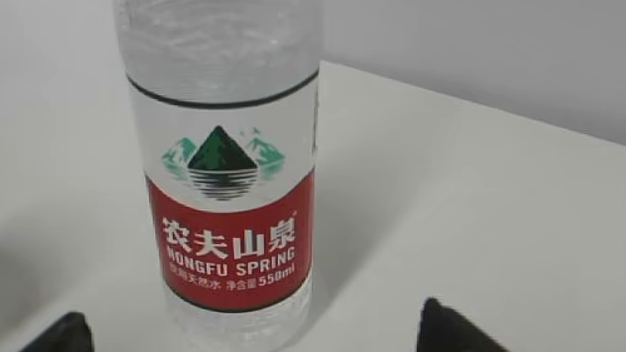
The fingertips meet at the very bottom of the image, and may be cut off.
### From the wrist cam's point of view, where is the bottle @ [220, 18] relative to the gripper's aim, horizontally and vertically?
left 0.3 in; up 2.1 in

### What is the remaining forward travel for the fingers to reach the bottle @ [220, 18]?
3.1 in

